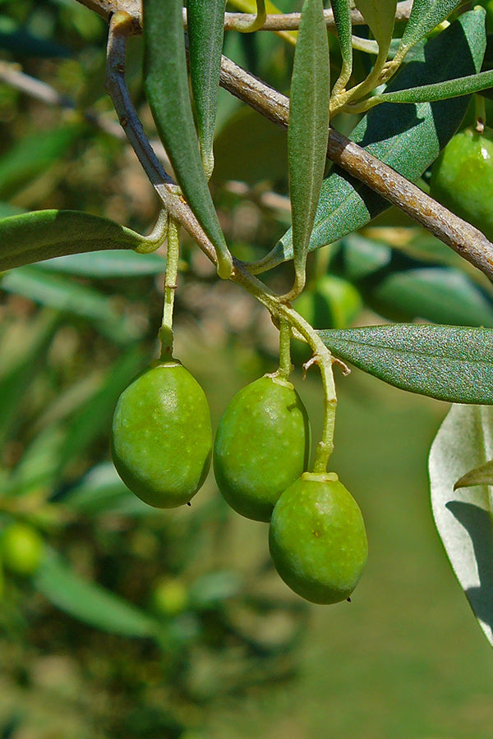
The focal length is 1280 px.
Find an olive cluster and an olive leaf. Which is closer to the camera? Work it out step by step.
Olive cluster: at (242, 470), depth ≈ 19.7 cm
Olive leaf: at (397, 134), depth ≈ 22.4 cm
Comparison: 19.7 < 22.4
Closer to the camera: olive cluster
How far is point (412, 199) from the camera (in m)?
0.205
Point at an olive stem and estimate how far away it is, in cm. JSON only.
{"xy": [169, 287], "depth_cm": 19.8}
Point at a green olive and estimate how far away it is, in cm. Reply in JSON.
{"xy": [162, 435], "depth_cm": 19.8}
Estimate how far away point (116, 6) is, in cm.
22.2
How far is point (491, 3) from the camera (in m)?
0.232
